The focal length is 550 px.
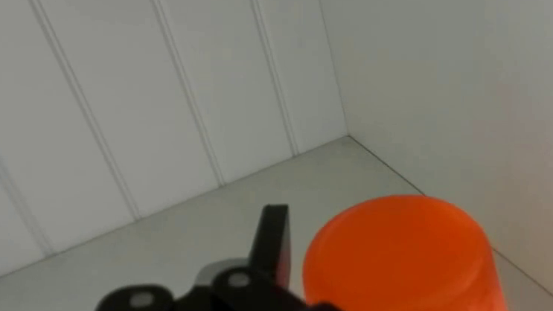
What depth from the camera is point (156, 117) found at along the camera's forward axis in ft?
1.321

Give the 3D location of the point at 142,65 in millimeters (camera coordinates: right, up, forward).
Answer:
(-91, 61, 385)

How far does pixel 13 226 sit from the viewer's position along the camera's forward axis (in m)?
0.407

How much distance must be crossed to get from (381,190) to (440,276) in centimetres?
23.0

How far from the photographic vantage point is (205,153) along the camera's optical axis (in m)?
0.425

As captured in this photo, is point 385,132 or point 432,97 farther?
point 385,132

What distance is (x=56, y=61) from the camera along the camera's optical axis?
36.9 cm

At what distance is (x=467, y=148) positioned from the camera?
282mm

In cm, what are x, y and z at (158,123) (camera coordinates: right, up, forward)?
(-8.4, 2.3, 40.5)

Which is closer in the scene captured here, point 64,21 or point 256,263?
point 256,263

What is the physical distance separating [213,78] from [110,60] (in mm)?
70

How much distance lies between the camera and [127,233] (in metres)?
0.419

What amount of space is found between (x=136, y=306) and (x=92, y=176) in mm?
318

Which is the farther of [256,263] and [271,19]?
[271,19]

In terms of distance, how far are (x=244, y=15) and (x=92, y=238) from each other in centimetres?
20.1

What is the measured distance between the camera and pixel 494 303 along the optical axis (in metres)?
0.151

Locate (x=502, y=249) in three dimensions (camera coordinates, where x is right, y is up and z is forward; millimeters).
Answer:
(123, -52, 287)

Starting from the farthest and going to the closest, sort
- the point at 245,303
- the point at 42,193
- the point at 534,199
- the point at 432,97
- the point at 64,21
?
the point at 42,193
the point at 64,21
the point at 432,97
the point at 534,199
the point at 245,303

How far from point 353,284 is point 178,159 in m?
0.284

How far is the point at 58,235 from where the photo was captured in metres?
0.418

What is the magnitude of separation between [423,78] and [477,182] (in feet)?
0.213

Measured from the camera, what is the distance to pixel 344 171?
16.20 inches

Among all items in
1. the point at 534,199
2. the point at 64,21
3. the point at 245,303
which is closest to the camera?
the point at 245,303
